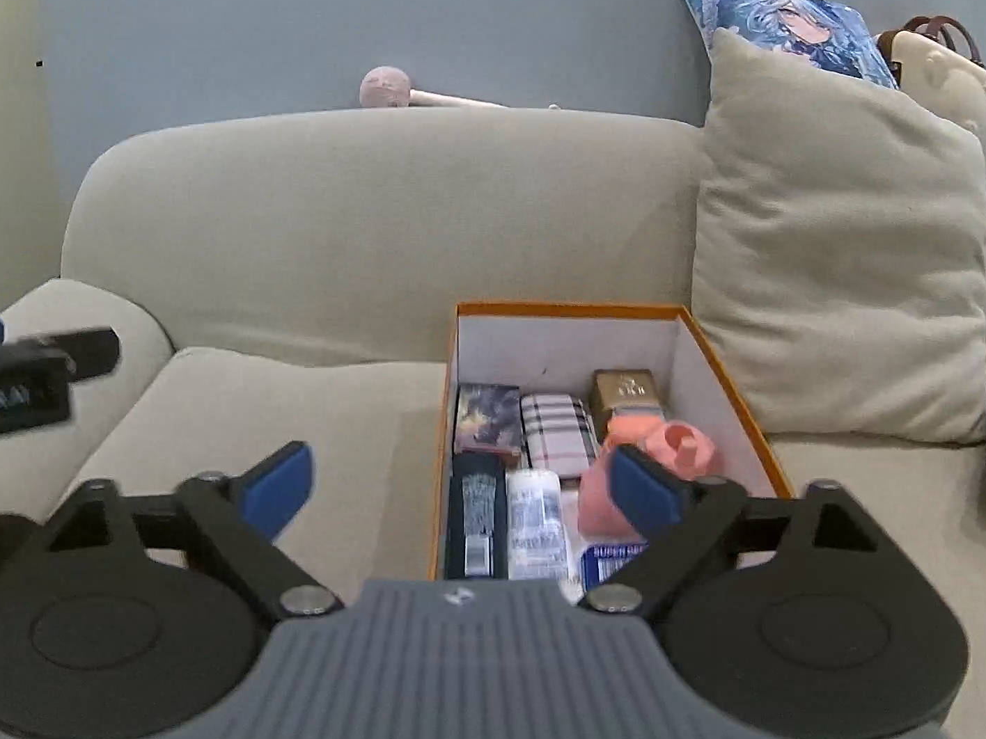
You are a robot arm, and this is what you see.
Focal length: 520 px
**Question:** Do you know how wide the plaid case at 557,431 is, in metres? A rough figure will do. Answer in a sentence.
**Answer:** I'd estimate 0.07 m.

**Question:** distance the gold box at 623,390 and the orange box at 702,378
I need it in metres. A rough figure will do. Tell me briefly.
**Answer:** Around 0.08 m.

**Question:** For this photo, is the beige cushion at 841,274 or the blue printed pillow at 785,20 closer to the camera? Answer in a sentence.
**Answer:** The beige cushion is closer.

**Question:** In the actual world, the dark tube at 477,514 is how far from the plaid case at 557,431, in metres? A rough figure will do. Tell me briefly.
**Answer:** Estimated: 0.13 m.

**Question:** From the camera's point of view, is the white tube at 536,518 or the gold box at 623,390 farther away? Tell me briefly.
**Answer:** Probably the gold box.

